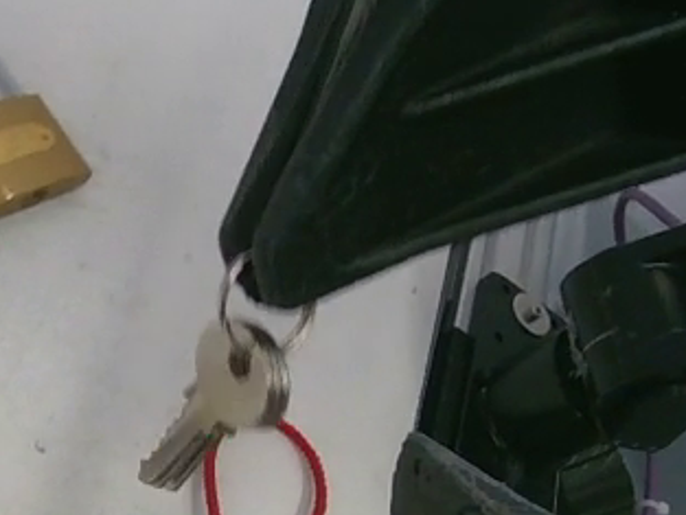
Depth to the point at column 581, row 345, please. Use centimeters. 47.7
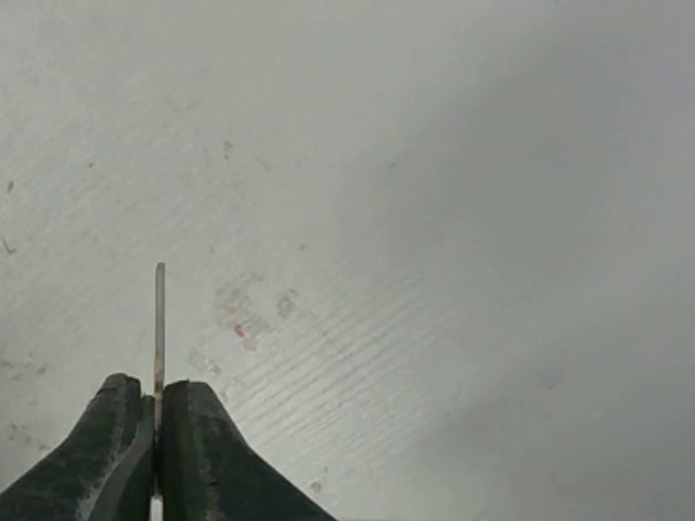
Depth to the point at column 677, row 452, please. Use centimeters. 29.0
